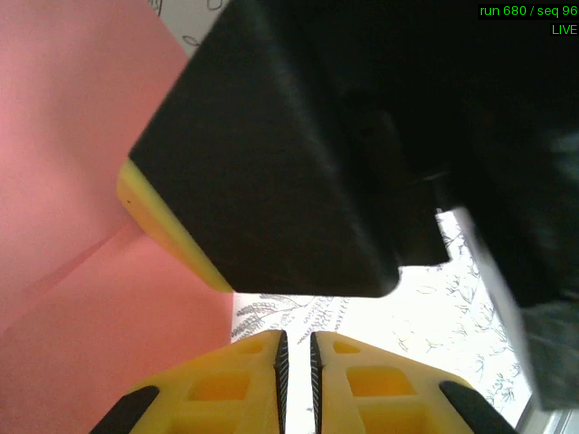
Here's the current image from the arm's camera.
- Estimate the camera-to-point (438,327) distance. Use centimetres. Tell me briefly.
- Estimated at 16.4 cm.
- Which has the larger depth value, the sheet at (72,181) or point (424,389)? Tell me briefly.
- The farther one is the sheet at (72,181).
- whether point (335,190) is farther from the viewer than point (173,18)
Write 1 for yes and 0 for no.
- 0
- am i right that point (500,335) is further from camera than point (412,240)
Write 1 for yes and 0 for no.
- 1
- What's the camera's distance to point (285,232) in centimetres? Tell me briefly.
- About 6.4 cm.
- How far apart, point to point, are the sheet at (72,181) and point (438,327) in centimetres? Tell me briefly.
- I'd say 15.7 cm.
